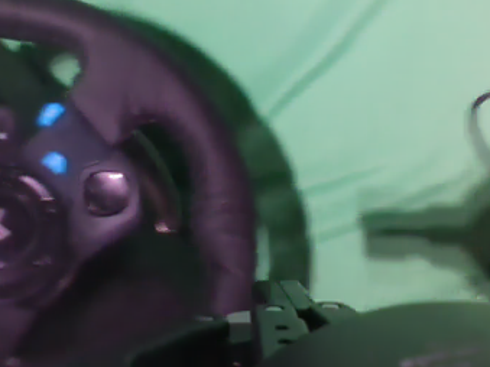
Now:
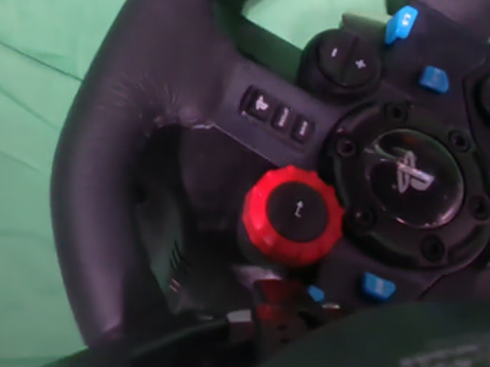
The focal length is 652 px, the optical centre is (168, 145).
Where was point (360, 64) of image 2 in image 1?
[2, 136]
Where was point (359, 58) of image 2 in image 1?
[3, 131]
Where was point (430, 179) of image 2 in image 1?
[6, 233]
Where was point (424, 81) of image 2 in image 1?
[45, 162]
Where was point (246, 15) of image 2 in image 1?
[52, 68]
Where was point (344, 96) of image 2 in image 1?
out of view
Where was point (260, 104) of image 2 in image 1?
out of view
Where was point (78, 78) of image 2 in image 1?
out of view
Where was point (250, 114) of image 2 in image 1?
out of view
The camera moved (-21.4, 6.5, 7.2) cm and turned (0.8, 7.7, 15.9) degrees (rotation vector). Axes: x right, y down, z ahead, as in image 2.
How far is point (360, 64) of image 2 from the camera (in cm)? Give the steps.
In image 1: (2, 136)
Lens distortion: small
Without the rotation = (2, 136) rotated by (-0.8, -7.7, -15.9) degrees = (-89, 205)
Shift in x = -89 - 360 = -449 px
Pixels from centre = -89 - 168 = -257 px
Depth = (focal length * move right - pixels from centre * move ahead) / shift = (652 * (-21.4) - (-257) * 7.2) / (-449) = (-13952.8 - (-1850.4)) / (-449) = -12102.4 / (-449) = 27.0 cm
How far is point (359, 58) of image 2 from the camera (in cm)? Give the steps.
In image 1: (3, 131)
Lens distortion: small
Without the rotation = (3, 131) rotated by (-0.8, -7.7, -15.9) degrees = (-89, 200)
Shift in x = -89 - 359 = -448 px
Pixels from centre = -89 - 168 = -257 px
Depth = (focal length * move right - pixels from centre * move ahead) / shift = (652 * (-21.4) - (-257) * 7.2) / (-448) = (-13952.8 - (-1850.4)) / (-448) = -12102.4 / (-448) = 27.0 cm
